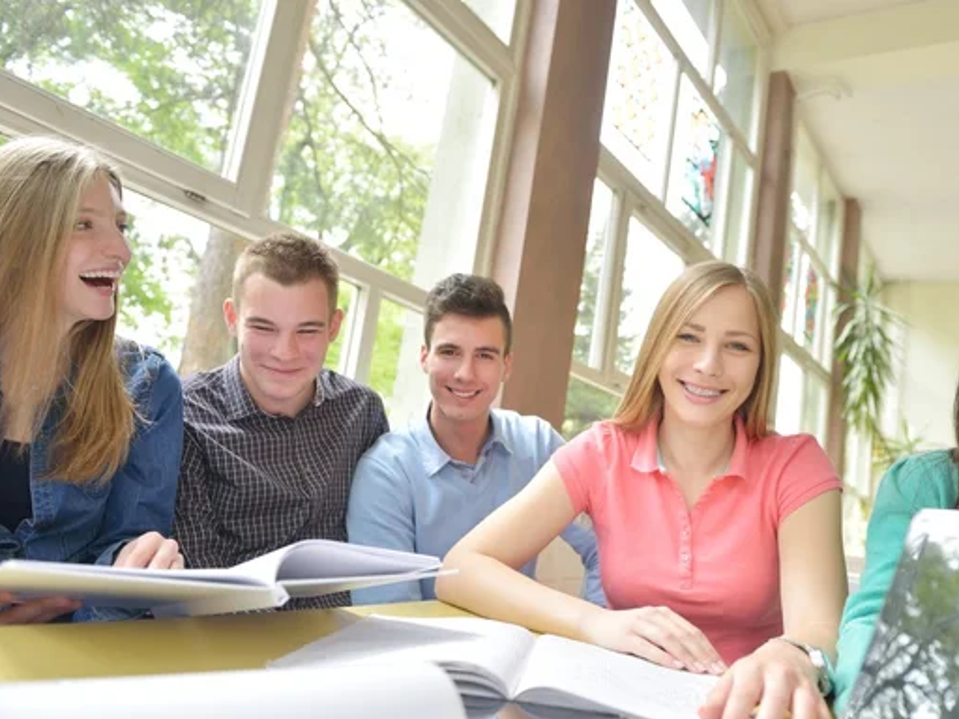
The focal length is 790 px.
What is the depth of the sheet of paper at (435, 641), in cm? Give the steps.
Endpoints: (271, 662), (513, 695)
Real size ≈ 21.3 cm
Size in pixels = √((513 − 271)² + (695 − 662)²) = 244 px
Depth = focal length × real size ÷ size in pixels = 790 × 21.3 ÷ 244 = 69.0 cm
